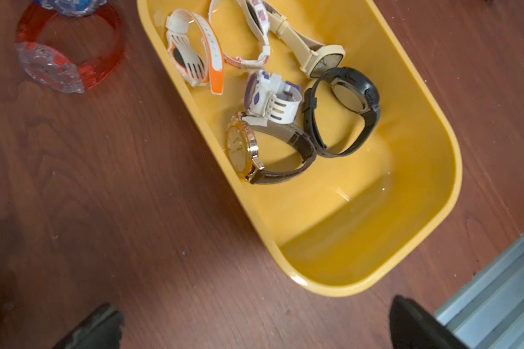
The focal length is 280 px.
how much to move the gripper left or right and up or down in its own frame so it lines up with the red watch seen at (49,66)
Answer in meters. Left 0.138 meters; up 0.047 meters
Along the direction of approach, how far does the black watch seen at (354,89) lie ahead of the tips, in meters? Roughly 0.164 meters
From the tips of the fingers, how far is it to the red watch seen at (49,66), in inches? Roughly 7.6 inches
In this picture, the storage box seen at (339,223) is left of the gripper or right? Right
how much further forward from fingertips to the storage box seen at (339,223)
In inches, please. Roughly 4.8 inches
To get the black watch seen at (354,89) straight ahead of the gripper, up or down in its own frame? Up
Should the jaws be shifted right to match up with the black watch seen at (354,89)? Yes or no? Yes
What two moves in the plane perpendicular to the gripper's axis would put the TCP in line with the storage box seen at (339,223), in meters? Right 0.066 meters; down 0.074 meters
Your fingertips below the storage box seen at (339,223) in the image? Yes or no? Yes
